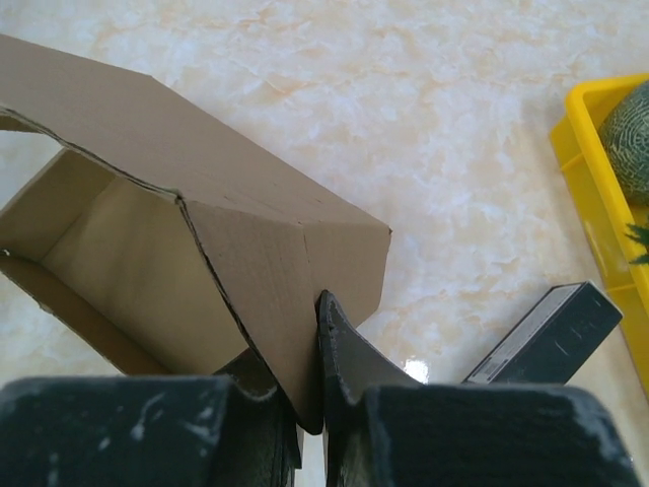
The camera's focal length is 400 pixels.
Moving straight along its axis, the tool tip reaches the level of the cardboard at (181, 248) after 5.9 inches.
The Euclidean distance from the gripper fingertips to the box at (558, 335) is 10.1 inches.
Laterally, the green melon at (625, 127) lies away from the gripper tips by 10.3 inches right.
